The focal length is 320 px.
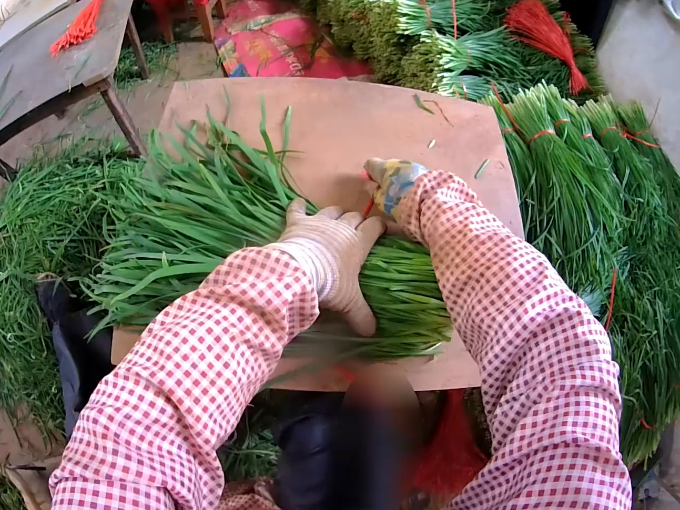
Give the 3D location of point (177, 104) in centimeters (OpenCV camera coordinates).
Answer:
(-26.7, -26.1, 45.5)

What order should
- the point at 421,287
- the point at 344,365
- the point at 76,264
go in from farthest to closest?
the point at 76,264 → the point at 344,365 → the point at 421,287

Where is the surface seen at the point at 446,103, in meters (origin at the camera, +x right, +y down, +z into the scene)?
(0.199, -0.269, 0.512)

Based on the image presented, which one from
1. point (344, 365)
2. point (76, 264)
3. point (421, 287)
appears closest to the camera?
point (421, 287)

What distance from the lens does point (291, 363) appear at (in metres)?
0.373

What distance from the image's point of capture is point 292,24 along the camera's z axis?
1.055m

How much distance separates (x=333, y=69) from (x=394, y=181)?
837 millimetres

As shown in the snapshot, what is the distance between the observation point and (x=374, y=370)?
14.84 inches

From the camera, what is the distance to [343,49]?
102.2cm

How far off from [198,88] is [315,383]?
50.1 cm

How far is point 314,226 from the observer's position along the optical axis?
0.326 meters

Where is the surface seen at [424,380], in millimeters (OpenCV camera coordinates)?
(112, 158, 381)

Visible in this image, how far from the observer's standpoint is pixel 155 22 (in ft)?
2.800

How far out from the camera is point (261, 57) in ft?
3.219

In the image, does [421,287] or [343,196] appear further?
[343,196]

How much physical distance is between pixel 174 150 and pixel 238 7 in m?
1.149

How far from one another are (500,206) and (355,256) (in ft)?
0.956

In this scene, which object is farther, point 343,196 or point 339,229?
point 343,196

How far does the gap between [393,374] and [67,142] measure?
51.13 inches

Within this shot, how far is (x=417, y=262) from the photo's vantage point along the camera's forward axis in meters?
0.335

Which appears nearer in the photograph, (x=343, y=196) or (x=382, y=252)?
(x=382, y=252)

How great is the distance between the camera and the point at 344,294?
0.301m

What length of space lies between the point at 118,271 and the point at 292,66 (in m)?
0.939
